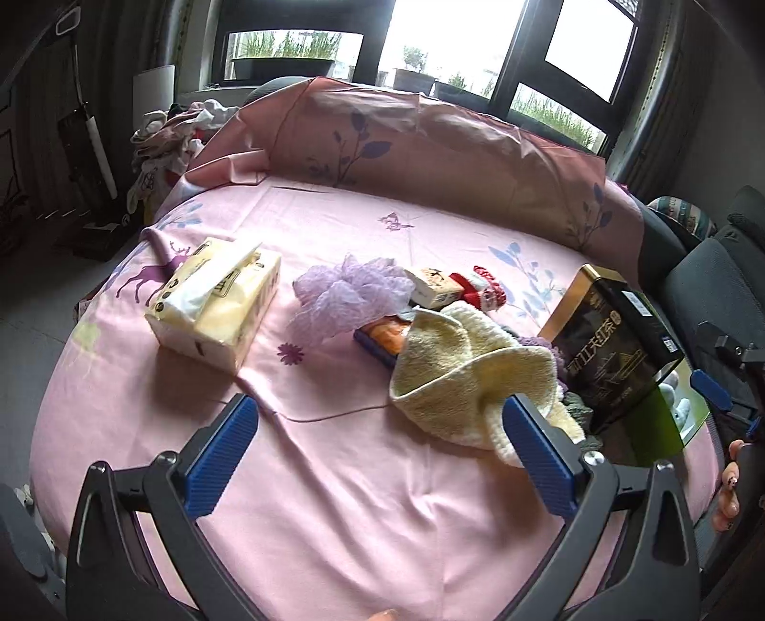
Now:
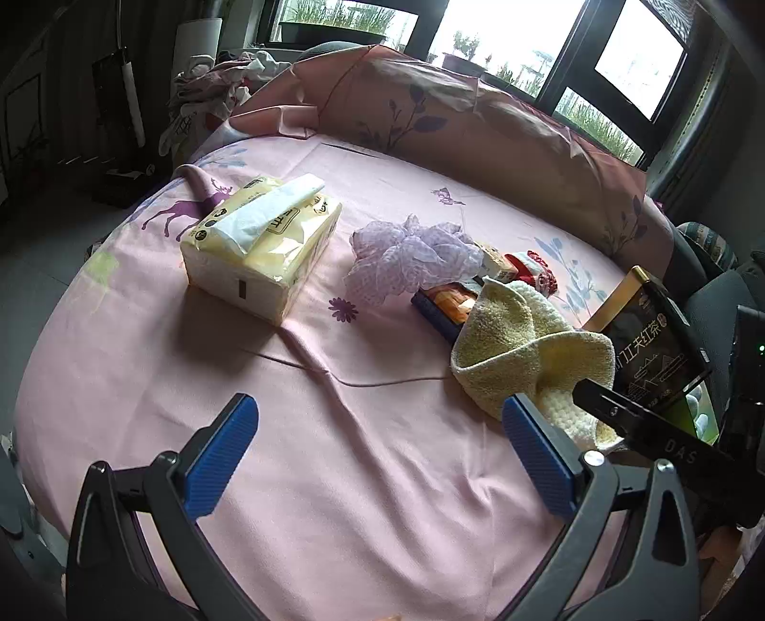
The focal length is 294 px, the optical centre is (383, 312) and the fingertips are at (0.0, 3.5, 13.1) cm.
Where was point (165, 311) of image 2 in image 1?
[143, 370]
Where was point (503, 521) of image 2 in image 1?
[451, 533]
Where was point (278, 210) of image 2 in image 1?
[220, 275]
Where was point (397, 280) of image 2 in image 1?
[329, 324]
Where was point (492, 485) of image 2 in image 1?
[437, 500]
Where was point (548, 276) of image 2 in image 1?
[494, 289]
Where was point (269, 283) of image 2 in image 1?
[217, 344]
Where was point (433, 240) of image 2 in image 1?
[362, 280]
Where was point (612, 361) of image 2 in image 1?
[552, 372]
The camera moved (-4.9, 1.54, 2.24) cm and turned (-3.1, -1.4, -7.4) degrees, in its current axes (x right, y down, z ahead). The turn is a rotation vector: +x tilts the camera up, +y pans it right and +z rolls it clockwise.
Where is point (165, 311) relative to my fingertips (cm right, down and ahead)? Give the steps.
Match in image 1: (143, 370)
Lens distortion: too large to triangulate
Depth ≈ 17.9 cm
Right of the camera ≈ -16.6 cm
Down from the camera ≈ -0.1 cm
Offset = (right, down, depth) - fingertips = (-16.6, -0.1, 17.9) - (0.0, 3.5, 13.1) = (-16.6, -3.6, 4.8) cm
Between the fingers? no
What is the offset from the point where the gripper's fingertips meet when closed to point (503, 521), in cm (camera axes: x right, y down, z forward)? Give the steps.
Match in image 1: (451, 533)
Lens distortion: too large to triangulate
Depth ≈ 15.5 cm
Right of the camera ≈ 8.4 cm
Down from the camera ≈ 14.7 cm
Offset = (right, down, depth) - fingertips = (8.4, 14.7, 15.5) - (0.0, 3.5, 13.1) = (8.4, 11.2, 2.4) cm
Between the fingers? no
